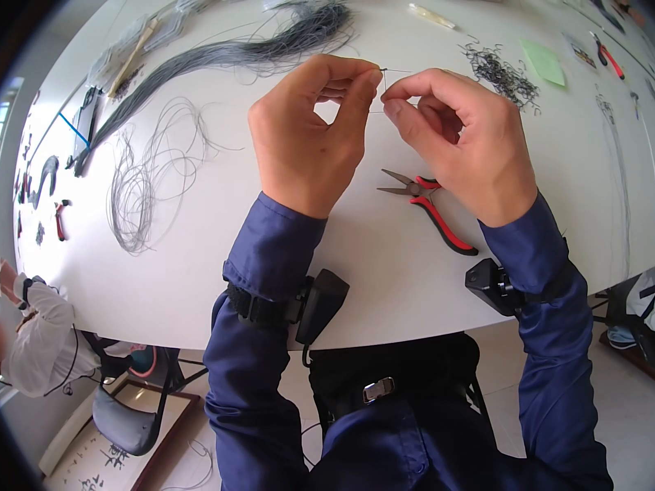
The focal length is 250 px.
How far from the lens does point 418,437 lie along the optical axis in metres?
0.200

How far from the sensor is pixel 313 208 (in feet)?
0.520

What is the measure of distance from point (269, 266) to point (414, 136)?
13.0 centimetres

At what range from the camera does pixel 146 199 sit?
0.860 ft

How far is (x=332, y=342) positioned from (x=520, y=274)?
195 mm

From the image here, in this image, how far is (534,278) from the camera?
0.465ft

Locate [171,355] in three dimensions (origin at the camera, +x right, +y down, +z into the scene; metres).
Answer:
(-0.575, 0.381, 0.714)

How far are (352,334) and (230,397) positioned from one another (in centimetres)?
14.1

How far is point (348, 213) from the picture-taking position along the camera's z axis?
9.11 inches

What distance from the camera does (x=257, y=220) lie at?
16.8 cm

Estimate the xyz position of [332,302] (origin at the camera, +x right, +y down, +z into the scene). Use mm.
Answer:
(4, 47, 203)

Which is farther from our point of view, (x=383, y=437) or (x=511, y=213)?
(x=383, y=437)

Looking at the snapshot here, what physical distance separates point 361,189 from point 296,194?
0.304 ft

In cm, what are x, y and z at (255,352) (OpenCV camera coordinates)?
(-6.4, 9.2, 19.9)

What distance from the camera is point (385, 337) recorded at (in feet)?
0.793

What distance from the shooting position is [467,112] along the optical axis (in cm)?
11.1

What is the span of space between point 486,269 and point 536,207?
82 millimetres

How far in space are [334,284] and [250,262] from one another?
0.240ft

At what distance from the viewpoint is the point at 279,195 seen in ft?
0.509
